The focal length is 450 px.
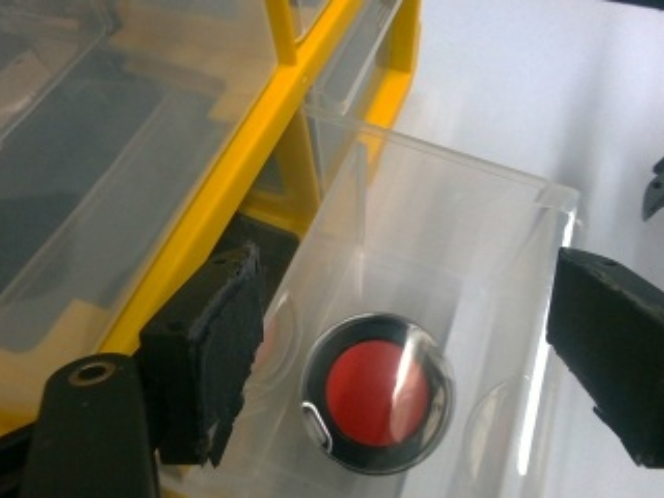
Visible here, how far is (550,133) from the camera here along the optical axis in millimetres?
278

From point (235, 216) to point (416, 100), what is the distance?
153mm

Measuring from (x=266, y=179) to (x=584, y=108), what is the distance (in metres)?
0.22

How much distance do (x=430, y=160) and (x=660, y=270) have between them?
0.17 metres

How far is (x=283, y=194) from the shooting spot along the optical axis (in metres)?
0.21

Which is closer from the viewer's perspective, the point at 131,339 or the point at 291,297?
the point at 131,339

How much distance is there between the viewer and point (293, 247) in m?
0.22

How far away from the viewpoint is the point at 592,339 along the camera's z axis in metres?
0.08

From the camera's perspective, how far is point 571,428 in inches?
7.79

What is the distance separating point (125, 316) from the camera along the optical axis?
10.7cm

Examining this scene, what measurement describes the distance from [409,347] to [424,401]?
0.02 m

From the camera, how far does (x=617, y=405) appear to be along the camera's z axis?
2.80 inches

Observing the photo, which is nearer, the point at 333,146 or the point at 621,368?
the point at 621,368

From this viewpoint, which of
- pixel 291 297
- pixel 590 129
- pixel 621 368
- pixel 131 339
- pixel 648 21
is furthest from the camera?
pixel 648 21

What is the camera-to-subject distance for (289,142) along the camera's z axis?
0.17 meters

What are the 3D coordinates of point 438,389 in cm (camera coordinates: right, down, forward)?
(4.4, 5.7, 18.1)

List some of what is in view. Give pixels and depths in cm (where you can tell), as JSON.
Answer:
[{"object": "round red-and-black disc", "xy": [378, 393], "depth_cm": 18.1}, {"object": "clear drawer", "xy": [426, 301]}]

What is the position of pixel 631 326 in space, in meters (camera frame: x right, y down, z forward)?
(0.048, 0.013, 0.068)
